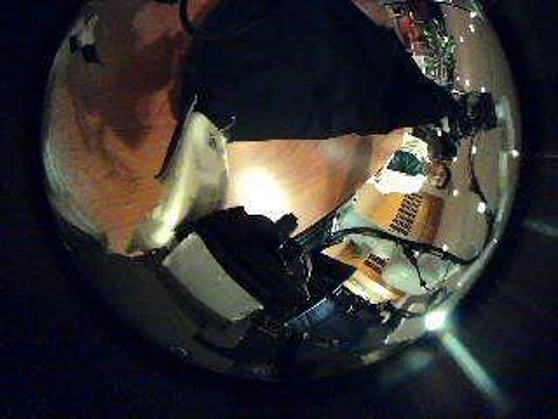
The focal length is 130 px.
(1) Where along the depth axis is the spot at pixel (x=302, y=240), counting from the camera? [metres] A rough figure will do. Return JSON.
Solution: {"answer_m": 0.33}
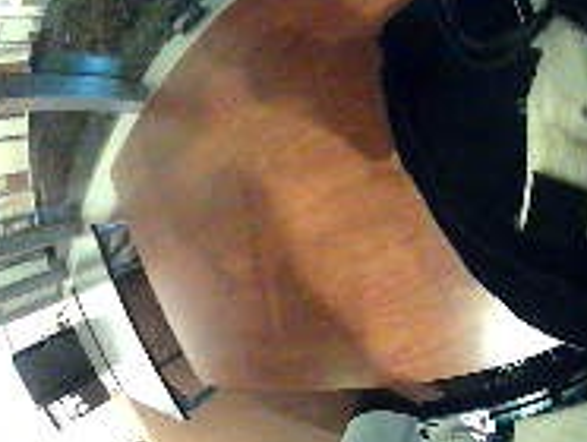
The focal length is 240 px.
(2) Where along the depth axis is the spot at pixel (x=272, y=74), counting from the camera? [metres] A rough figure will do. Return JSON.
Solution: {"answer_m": 0.28}
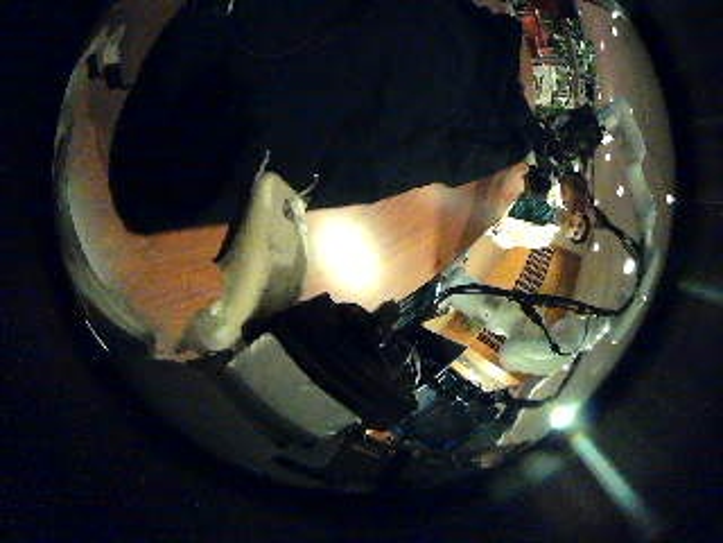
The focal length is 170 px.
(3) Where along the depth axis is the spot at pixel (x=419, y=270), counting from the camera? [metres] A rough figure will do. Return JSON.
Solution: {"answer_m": 0.21}
